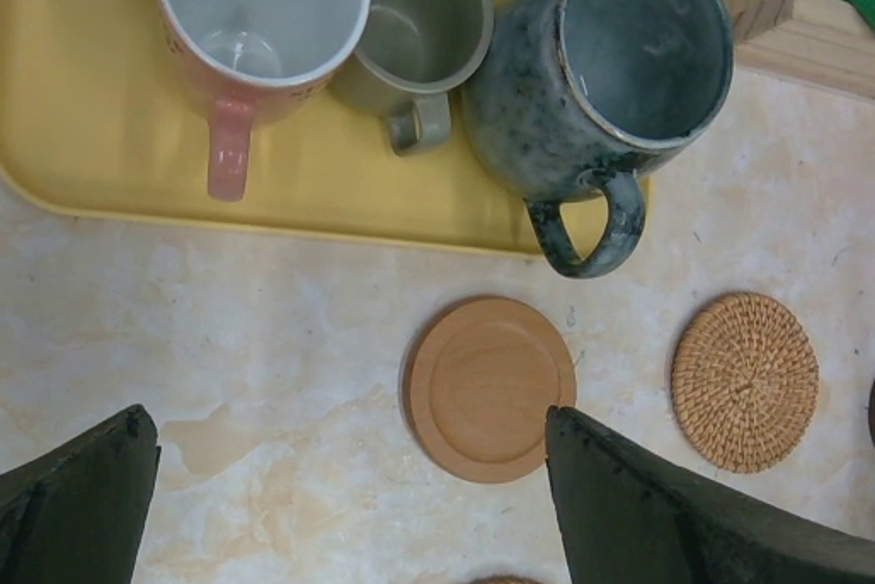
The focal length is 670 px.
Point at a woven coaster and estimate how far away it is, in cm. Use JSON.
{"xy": [744, 372], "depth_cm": 36.1}
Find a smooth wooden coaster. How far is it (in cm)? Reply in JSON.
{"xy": [487, 368], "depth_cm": 32.0}
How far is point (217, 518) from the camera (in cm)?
29.1
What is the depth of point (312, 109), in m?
0.30
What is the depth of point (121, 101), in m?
0.28
